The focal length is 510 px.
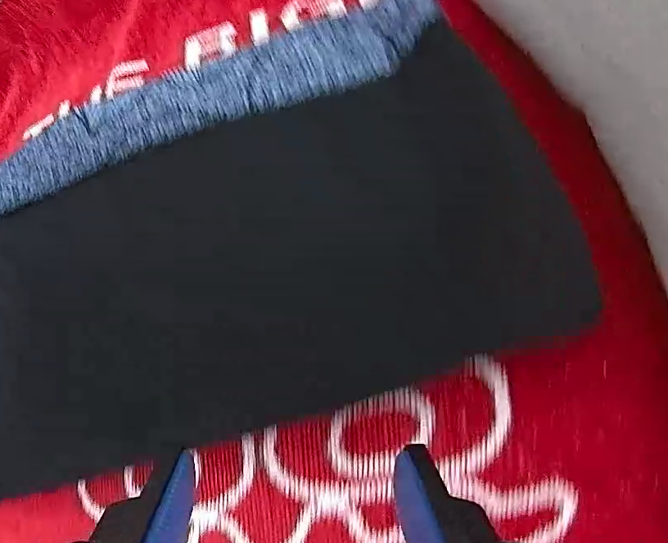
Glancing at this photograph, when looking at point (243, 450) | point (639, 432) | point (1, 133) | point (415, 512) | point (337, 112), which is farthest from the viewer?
point (1, 133)

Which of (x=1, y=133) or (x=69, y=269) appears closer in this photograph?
(x=69, y=269)

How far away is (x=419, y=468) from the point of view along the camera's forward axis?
3.93 inches

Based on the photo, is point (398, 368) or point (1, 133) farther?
point (1, 133)

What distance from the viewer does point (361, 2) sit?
0.708ft

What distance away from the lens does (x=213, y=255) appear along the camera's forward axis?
0.179 metres

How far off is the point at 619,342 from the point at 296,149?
5.16 inches

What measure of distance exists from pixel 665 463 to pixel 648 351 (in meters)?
0.037

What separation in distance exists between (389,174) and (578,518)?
0.427 feet

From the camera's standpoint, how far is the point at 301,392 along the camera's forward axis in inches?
6.24

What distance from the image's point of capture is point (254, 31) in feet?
0.741

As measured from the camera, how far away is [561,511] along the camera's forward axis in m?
0.133

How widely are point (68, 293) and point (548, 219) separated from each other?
187 mm

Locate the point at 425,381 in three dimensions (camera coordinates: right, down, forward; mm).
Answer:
(29, 34, 154)

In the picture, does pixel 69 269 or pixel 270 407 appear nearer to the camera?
pixel 270 407

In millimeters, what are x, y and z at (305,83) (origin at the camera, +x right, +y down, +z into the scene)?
(-10, -75, 191)

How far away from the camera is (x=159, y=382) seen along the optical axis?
171mm

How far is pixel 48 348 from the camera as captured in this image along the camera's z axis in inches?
7.37

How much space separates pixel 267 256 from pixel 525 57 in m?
0.129

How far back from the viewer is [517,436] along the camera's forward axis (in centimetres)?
14.4

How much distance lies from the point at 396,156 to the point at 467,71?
0.155 feet

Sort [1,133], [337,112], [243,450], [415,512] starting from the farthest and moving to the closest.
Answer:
1. [1,133]
2. [337,112]
3. [243,450]
4. [415,512]

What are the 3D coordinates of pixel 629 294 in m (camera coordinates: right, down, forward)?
(0.098, 0.005, 0.147)
